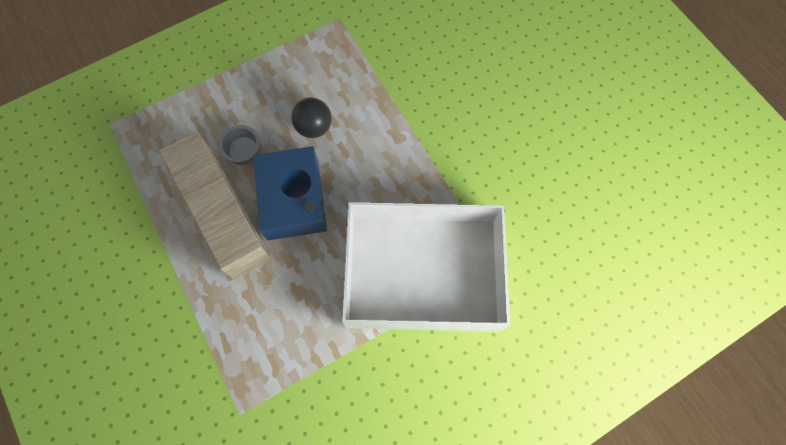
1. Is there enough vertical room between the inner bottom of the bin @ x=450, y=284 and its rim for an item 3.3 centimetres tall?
yes
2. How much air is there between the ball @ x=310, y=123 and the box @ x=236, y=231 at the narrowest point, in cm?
11.6 centimetres
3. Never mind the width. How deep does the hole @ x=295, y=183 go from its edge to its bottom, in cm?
4.0 centimetres
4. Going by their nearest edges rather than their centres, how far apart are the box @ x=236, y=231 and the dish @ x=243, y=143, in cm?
1.1 centimetres
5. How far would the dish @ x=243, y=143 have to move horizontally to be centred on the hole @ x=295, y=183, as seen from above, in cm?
11.0 centimetres
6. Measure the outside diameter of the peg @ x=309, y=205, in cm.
1.3 centimetres
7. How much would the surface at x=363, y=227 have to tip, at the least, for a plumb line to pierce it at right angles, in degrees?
0°
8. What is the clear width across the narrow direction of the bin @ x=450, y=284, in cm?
14.5 centimetres
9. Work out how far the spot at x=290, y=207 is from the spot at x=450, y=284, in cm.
23.3 centimetres
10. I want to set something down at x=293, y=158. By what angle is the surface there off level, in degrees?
0°
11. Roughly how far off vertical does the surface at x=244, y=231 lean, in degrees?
89°
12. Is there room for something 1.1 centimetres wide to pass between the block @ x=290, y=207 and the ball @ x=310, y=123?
yes
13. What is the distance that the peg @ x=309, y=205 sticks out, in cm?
0.7 centimetres
